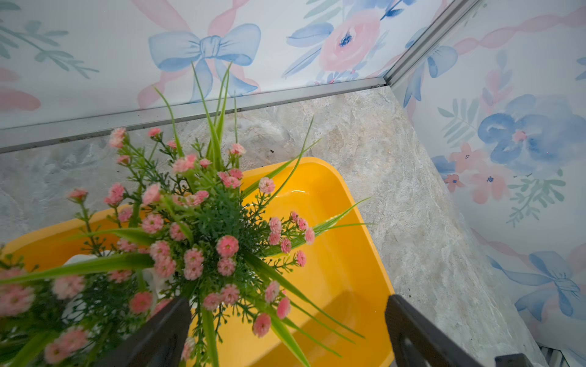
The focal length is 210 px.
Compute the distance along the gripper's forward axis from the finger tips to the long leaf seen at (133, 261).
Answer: roughly 0.9 in
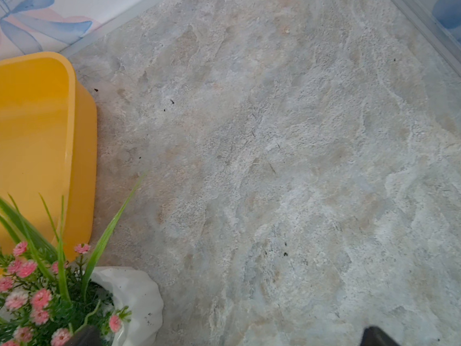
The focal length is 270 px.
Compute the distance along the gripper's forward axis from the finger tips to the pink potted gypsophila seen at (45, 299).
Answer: roughly 2.4 in
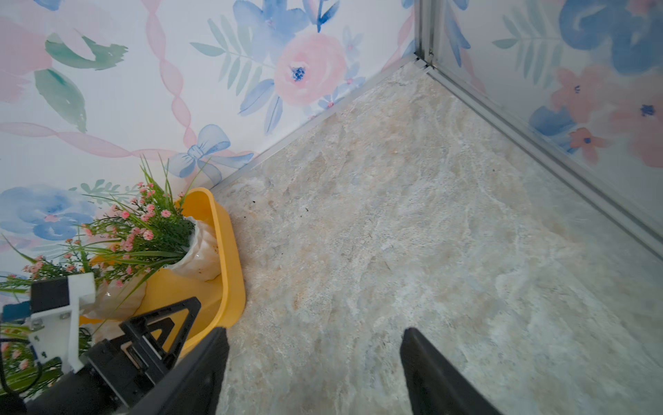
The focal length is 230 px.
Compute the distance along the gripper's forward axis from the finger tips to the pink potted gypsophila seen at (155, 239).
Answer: roughly 8.6 in
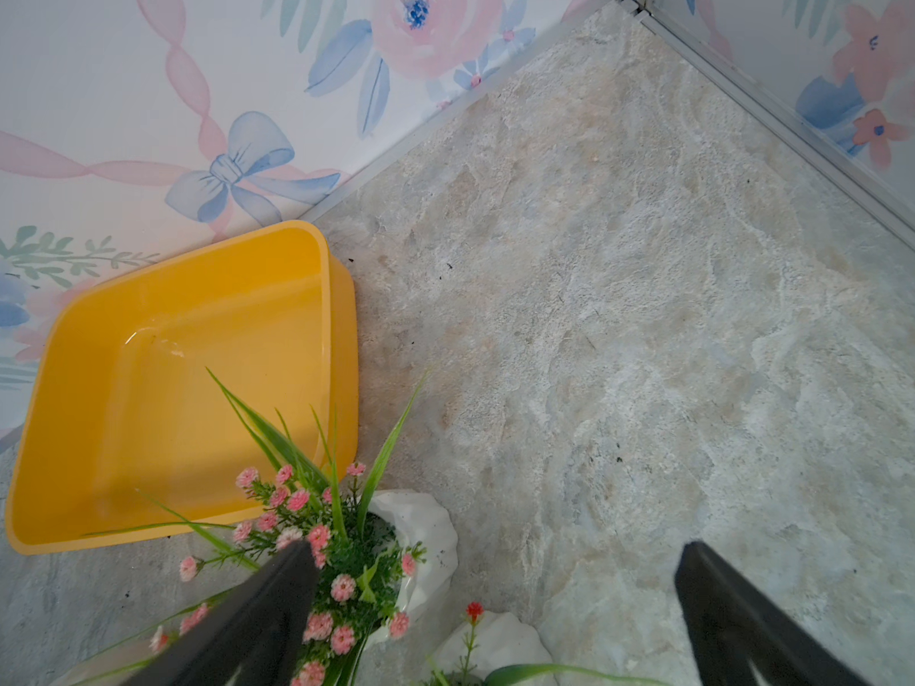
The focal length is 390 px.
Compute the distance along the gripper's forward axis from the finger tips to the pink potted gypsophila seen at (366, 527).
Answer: roughly 4.6 in
